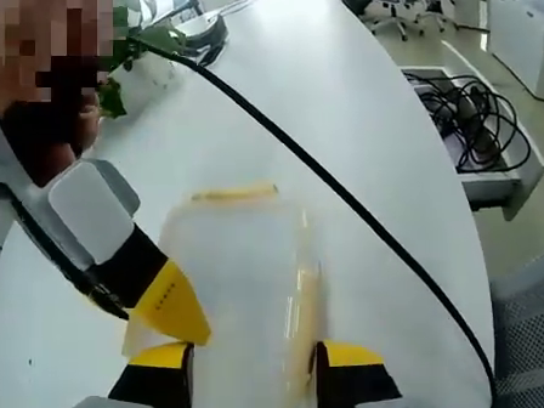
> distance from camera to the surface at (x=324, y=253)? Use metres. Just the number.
0.209
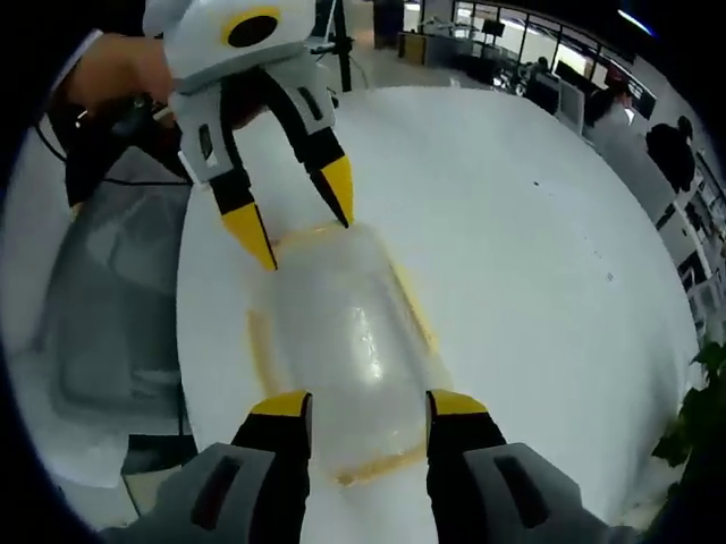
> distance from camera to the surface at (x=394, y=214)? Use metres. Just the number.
0.290
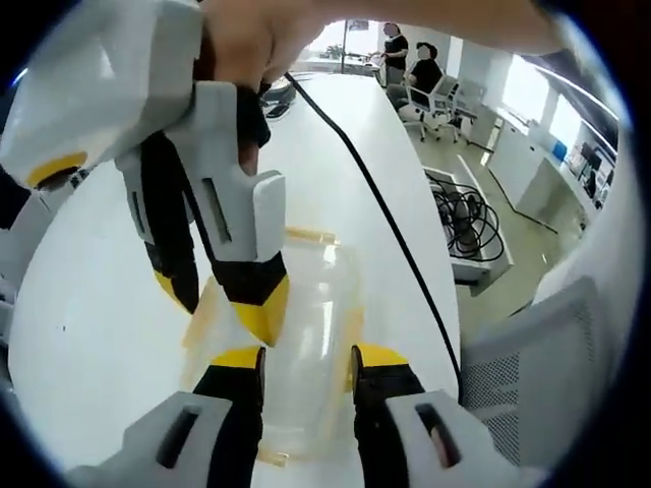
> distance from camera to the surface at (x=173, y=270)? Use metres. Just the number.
0.104
